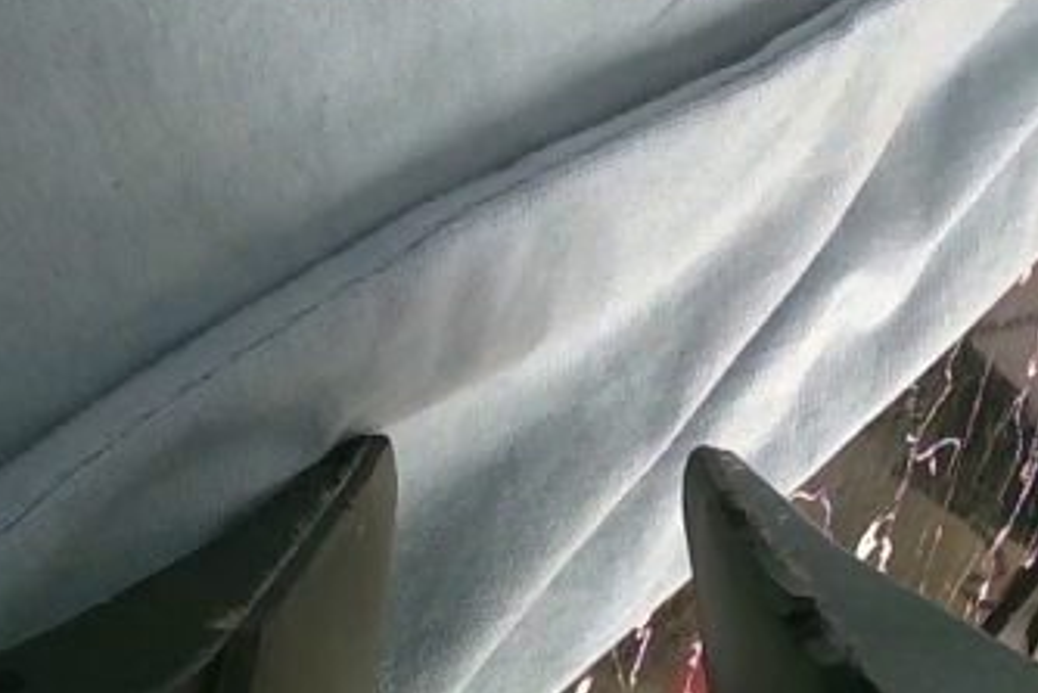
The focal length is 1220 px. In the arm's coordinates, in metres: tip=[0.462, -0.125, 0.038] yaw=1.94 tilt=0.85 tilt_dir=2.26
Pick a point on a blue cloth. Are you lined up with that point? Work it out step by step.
Blue cloth: pixel (169, 20)
Where the gripper would land, going straight down: (462, 421)
Offset right in the image: about -0.028 m
Offset up in the image: about 0.060 m
Image right, in the arm's axes = (cos(yaw), sin(yaw)) = (cos(1.94), sin(1.94)) = (-0.361, 0.933)
Image up, in the arm's axes = (-sin(yaw), cos(yaw)) = (-0.933, -0.361)
Move = offset right * image right + offset up * image up = -0.028 * (-0.361, 0.933) + 0.060 * (-0.933, -0.361) = (-0.046, -0.048) m
Goal = tip + move = (0.462, -0.125) + (-0.046, -0.048) = (0.416, -0.173) m
Distance to move = sqrt((-0.046)^2 + (-0.048)^2) = 0.066 m
Lined up (within 0.02 m)? 0.066 >= 0.02, so no
